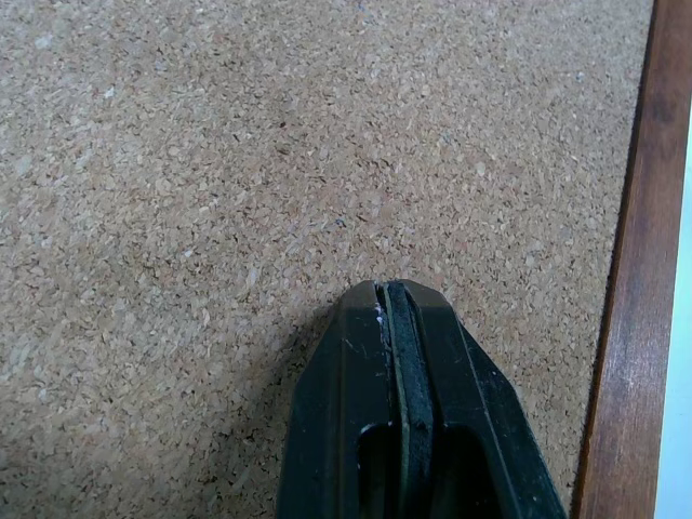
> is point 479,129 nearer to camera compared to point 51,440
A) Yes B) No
B)
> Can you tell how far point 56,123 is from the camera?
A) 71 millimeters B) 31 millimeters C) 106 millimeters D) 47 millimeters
C)
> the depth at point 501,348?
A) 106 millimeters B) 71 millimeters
A)
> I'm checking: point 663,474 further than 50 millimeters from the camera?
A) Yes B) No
A)
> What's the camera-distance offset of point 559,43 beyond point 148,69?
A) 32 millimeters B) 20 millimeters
A)
